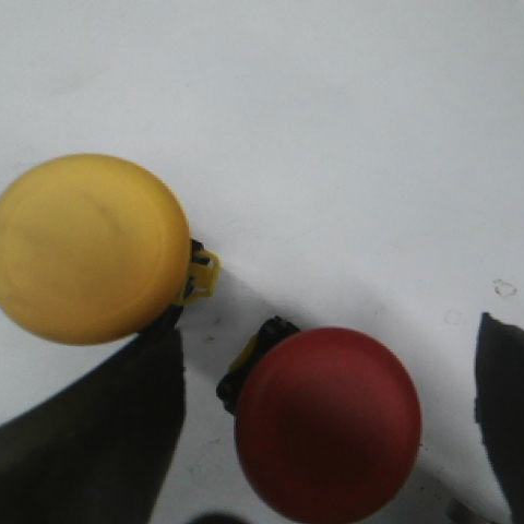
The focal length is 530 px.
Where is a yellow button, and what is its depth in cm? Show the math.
Location: (85, 249)
Edge pixels: (42, 162), (135, 332)
Apparent size = sqrt((135 - 42)^2 + (332 - 162)^2) = 194 px
Physical size: about 3.9 cm
Distance = focal length * physical size / apparent size = 530 * 3.9 / 194 = 10.7 cm
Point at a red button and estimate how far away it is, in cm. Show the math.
Location: (330, 424)
Edge pixels: (262, 499), (379, 342)
Apparent size = sqrt((379 - 262)^2 + (499 - 342)^2) = 196 px
Physical size: about 3.9 cm
Distance = focal length * physical size / apparent size = 530 * 3.9 / 196 = 10.5 cm
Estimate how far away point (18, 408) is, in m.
0.17
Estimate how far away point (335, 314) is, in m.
0.19
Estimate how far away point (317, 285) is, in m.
0.19
